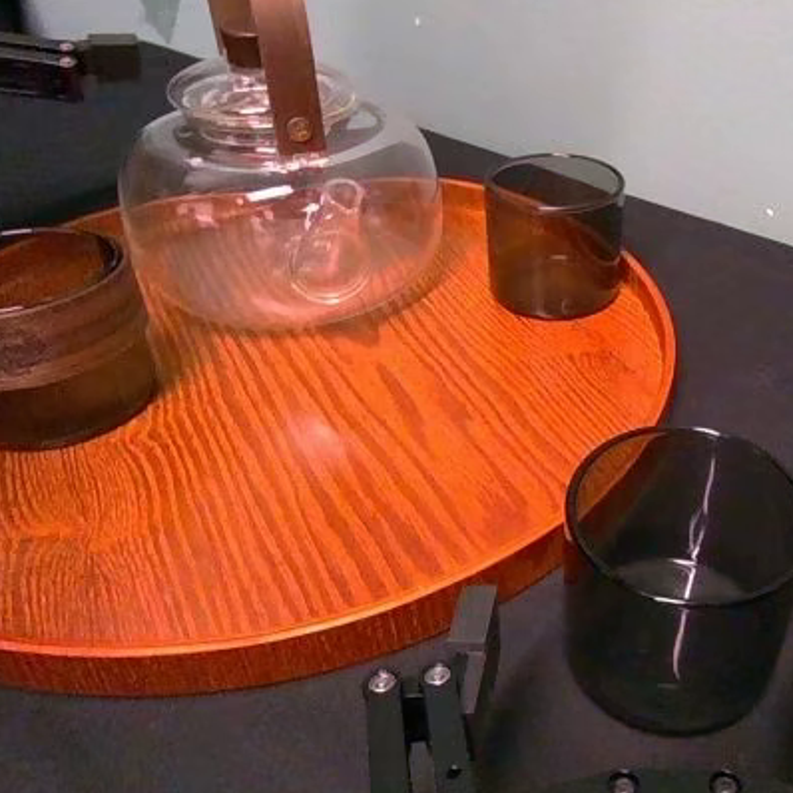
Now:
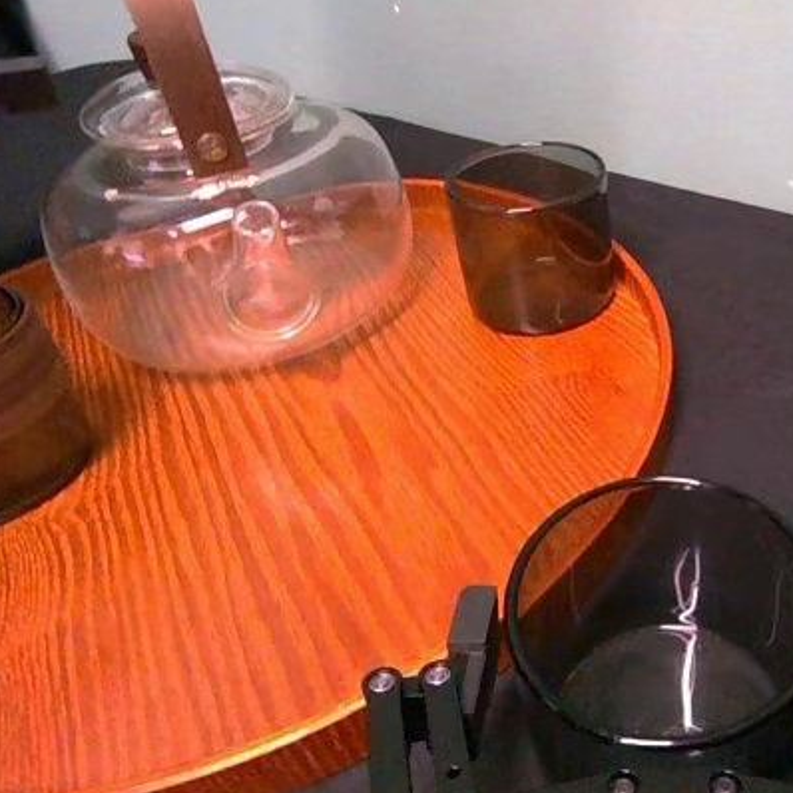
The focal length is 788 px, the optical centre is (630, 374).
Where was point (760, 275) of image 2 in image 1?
[742, 287]
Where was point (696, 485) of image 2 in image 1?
[713, 434]
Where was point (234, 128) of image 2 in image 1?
[318, 115]
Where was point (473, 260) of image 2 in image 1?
[503, 249]
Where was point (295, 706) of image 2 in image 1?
[370, 594]
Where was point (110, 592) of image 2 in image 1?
[192, 502]
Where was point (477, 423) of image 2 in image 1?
[504, 387]
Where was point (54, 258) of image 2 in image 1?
[128, 213]
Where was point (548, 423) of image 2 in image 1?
[567, 391]
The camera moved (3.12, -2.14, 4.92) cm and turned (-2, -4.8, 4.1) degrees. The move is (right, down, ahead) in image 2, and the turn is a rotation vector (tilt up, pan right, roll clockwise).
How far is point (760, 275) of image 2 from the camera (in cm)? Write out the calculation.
Same point in image 1: (742, 287)
Lens distortion: small
Corrected for the turn = (742, 287) rotated by (2, 4.8, -4.1) degrees = (803, 247)
Shift in x = 803 - 760 = 43 px
Pixels from centre = 803 - 630 = 173 px
Depth = (focal length · move right - pixels from centre · move ahead) / shift = (788 · 3.12 - 173 · 4.92) / 43 = (2458.56 - 851.16) / 43 = 1607.4 / 43 = 37.4 cm
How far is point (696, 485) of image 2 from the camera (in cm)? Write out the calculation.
Same point in image 1: (713, 434)
Lens distortion: small
Corrected for the turn = (713, 434) rotated by (2, 4.8, -4.1) degrees = (783, 398)
Shift in x = 783 - 696 = 87 px
Pixels from centre = 783 - 630 = 153 px
Depth = (focal length · move right - pixels from centre · move ahead) / shift = (788 · 3.12 - 153 · 4.92) / 87 = (2458.56 - 752.76) / 87 = 1705.8 / 87 = 19.6 cm
